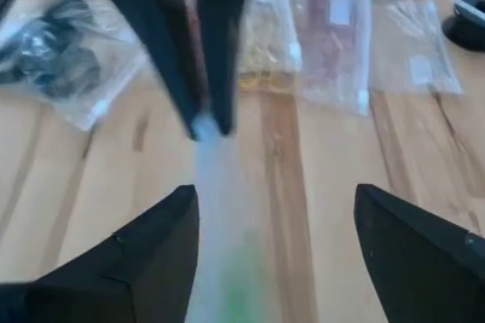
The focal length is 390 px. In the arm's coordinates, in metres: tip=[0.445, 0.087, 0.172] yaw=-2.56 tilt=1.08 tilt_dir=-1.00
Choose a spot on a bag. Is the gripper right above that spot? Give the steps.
Bag: pixel (224, 234)
Spot straight below the gripper: below the image
Error right in the image ~ -0.021 m
Error up in the image ~ 0.079 m
Image right, in the arm's axes = (cos(yaw), sin(yaw)) = (cos(-2.56), sin(-2.56)) = (-0.836, -0.549)
Image up, in the arm's axes = (-sin(yaw), cos(yaw)) = (0.549, -0.836)
Move = error right * image right + error up * image up = -0.021 * (-0.836, -0.549) + 0.079 * (0.549, -0.836) = (0.061, -0.055) m
New position = tip + move = (0.445, 0.087) + (0.061, -0.055) = (0.506, 0.032) m
Distance to move = sqrt(0.061**2 + (-0.055)**2) = 0.082 m
Lined up (within 0.02 m)? 0.082 >= 0.02, so no
